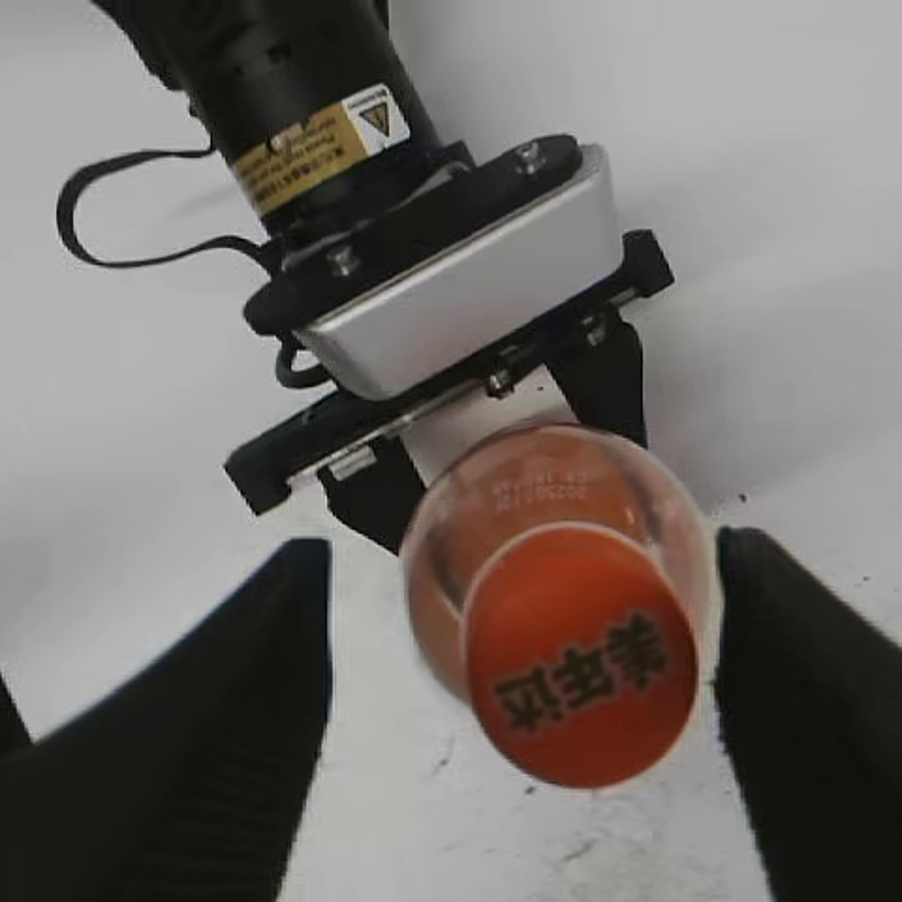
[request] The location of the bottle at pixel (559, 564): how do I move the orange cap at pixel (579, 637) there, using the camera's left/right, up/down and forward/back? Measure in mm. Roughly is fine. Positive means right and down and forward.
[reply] (-3, -9, 3)
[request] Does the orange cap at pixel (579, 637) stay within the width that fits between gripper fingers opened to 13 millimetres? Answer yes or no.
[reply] no
